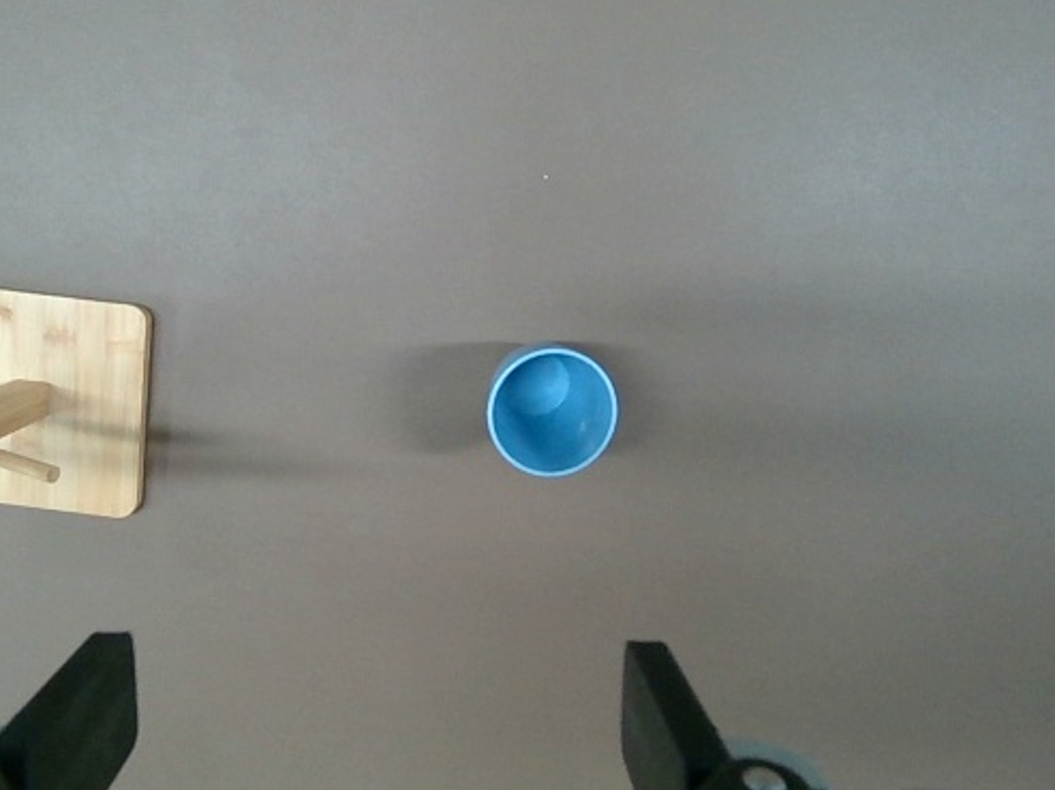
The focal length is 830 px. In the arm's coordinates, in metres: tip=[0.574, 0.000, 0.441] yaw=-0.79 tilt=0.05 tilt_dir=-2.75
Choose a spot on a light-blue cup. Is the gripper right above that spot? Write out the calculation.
Light-blue cup: pixel (551, 401)
Where the gripper would land: (429, 378)
Error right in the picture: about 0.087 m
Error up in the picture: about -0.016 m
Picture right, in the arm's axes = (cos(yaw), sin(yaw)) = (cos(-0.79), sin(-0.79)) = (0.704, -0.710)
Picture up, in the arm's axes = (-sin(yaw), cos(yaw)) = (0.710, 0.704)
Move = error right * picture right + error up * picture up = 0.087 * (0.704, -0.710) + (-0.016) * (0.710, 0.704) = (0.050, -0.073) m
Target = tip + move = (0.574, 0.000) + (0.050, -0.073) = (0.624, -0.073) m
Length of the move = sqrt(0.050^2 + (-0.073)^2) = 0.088 m
Lined up (within 0.02 m)? 0.088 >= 0.02, so no
